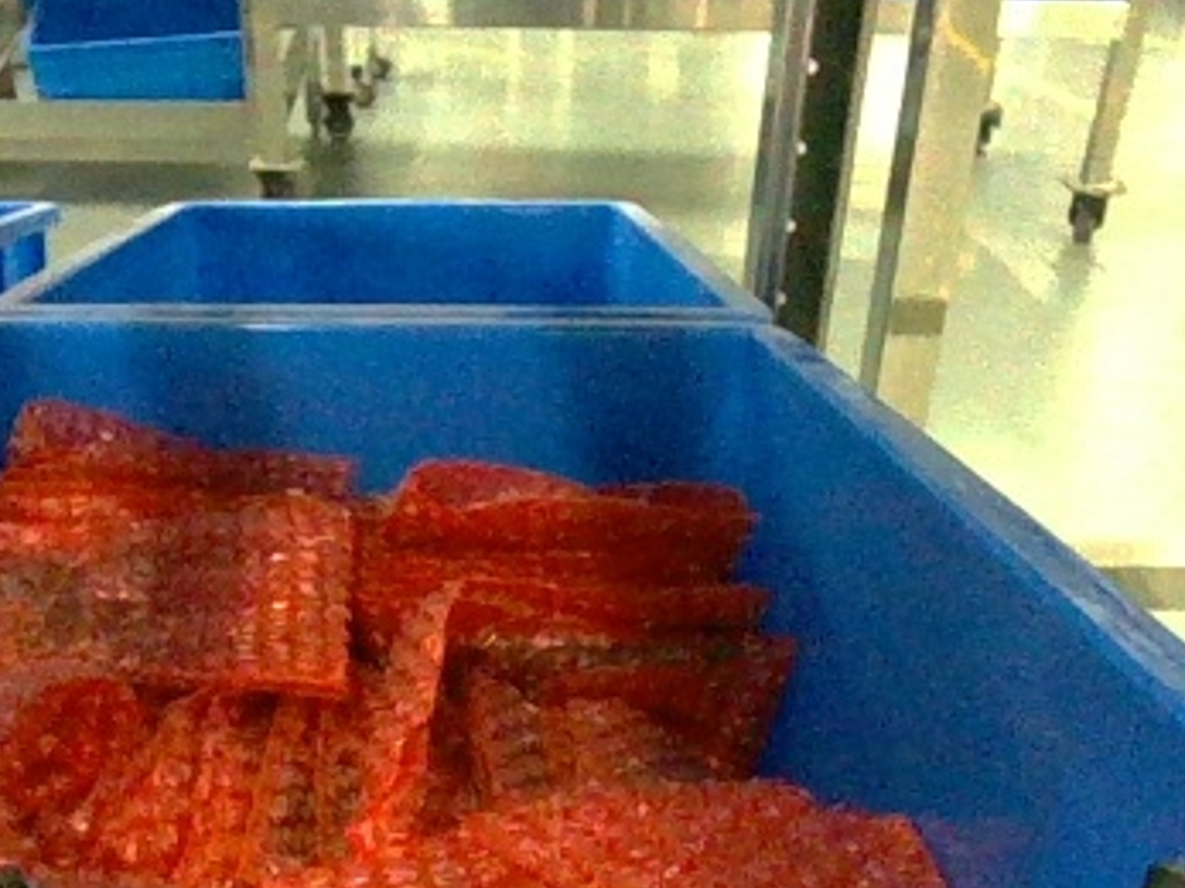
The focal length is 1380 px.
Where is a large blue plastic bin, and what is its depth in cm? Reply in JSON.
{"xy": [493, 257], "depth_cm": 100.0}
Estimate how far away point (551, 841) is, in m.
0.321
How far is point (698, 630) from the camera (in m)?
0.504
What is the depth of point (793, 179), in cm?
83.6
